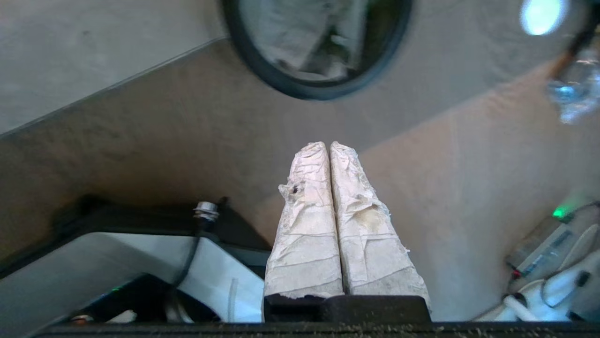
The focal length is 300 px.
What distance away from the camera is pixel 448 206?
2.917 ft

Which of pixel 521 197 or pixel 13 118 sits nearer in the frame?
pixel 13 118

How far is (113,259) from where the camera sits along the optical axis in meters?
0.429

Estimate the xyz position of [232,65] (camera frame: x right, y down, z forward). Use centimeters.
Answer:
(-14.4, -21.6, 61.9)

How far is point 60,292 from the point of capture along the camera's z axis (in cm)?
42.1

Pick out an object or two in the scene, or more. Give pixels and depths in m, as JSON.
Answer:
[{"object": "bag", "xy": [300, 33], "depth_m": 0.435}]

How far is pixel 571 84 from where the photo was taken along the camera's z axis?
800 mm

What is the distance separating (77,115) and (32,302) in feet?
1.101

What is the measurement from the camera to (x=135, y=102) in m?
0.595

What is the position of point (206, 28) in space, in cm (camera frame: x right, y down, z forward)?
(-18.6, -27.5, 58.2)

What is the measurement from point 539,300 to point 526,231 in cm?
30.0

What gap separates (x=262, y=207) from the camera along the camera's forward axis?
758mm

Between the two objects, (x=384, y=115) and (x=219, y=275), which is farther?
(x=384, y=115)

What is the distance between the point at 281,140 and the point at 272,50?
1.027 ft

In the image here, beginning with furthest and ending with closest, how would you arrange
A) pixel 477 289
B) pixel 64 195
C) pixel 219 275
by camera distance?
pixel 477 289 → pixel 64 195 → pixel 219 275

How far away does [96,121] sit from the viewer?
587mm

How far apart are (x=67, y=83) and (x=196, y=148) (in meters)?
0.258

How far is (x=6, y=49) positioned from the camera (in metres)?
0.514
